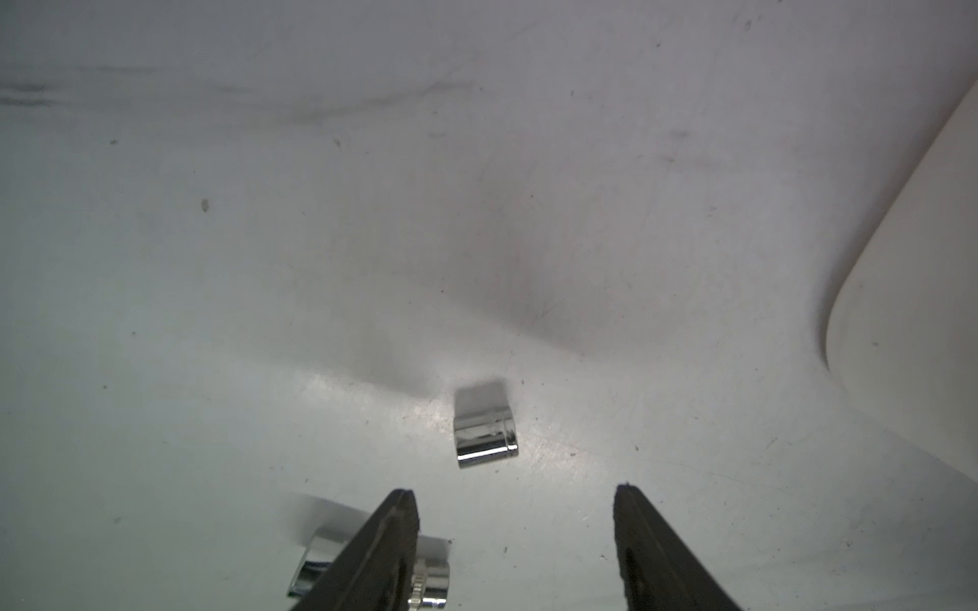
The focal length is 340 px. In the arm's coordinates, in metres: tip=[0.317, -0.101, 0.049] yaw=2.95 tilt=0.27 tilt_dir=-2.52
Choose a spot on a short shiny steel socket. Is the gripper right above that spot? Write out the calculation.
Short shiny steel socket: pixel (484, 431)
Spot straight below the gripper: (486, 437)
Error right in the image ≈ -0.001 m
Error up in the image ≈ 0.001 m
Image right, in the arm's axes = (cos(yaw), sin(yaw)) = (cos(2.95), sin(2.95)) = (-0.982, 0.190)
Image up, in the arm's axes = (-sin(yaw), cos(yaw)) = (-0.190, -0.982)
Move = error right × image right + error up × image up = -0.001 × (-0.982, 0.190) + 0.001 × (-0.190, -0.982) = (0.001, -0.001) m
New position = tip + move = (0.317, -0.101) + (0.001, -0.001) = (0.318, -0.102) m
Length of the move = √(0.001² + (-0.001)²) = 0.001 m
Lined up (within 0.02 m)? 0.001 < 0.02, so yes
